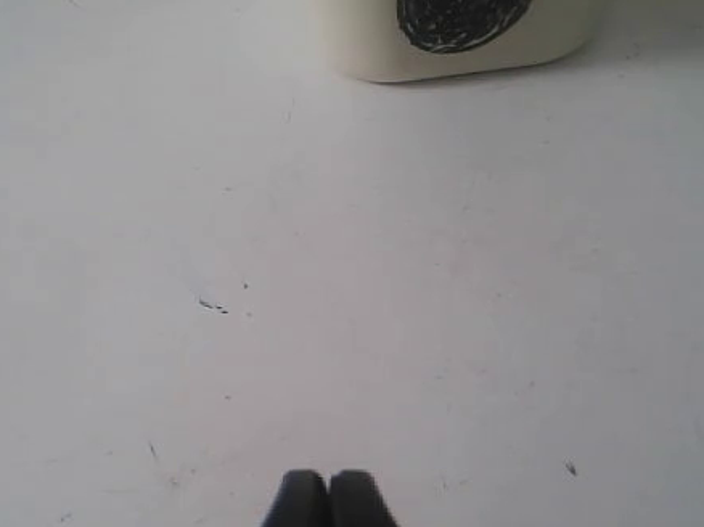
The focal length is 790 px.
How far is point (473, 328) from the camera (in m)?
0.300
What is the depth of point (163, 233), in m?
0.357
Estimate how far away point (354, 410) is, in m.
0.277
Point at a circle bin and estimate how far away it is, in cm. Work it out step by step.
Location: (357, 32)
Endpoints: (331, 26), (593, 26)
Size in pixels = 593 − 331 = 262 px
True size ≈ 13.6 cm
Depth = focal length × true size ÷ size in pixels = 790 × 13.6 ÷ 262 = 41.0 cm
